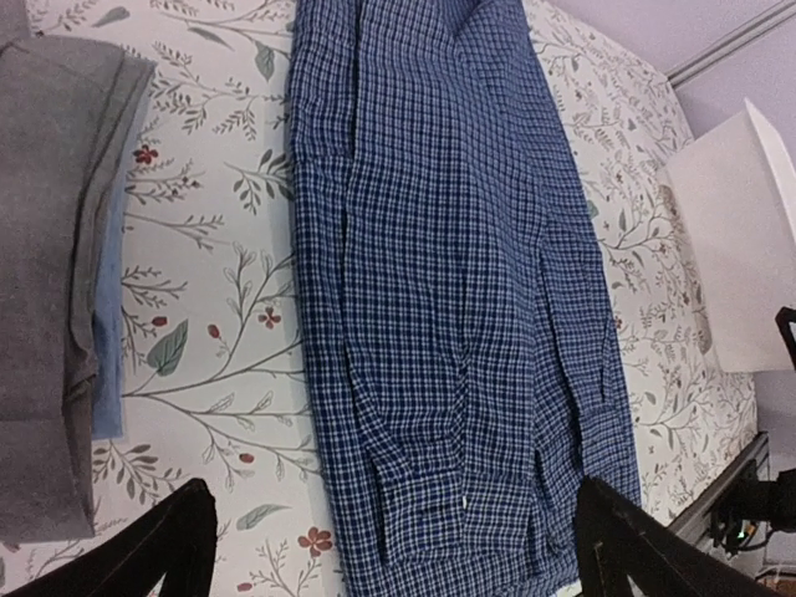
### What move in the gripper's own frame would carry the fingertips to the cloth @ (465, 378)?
45 mm to the right, 76 mm down, 154 mm forward

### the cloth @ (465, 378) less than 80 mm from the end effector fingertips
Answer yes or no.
no

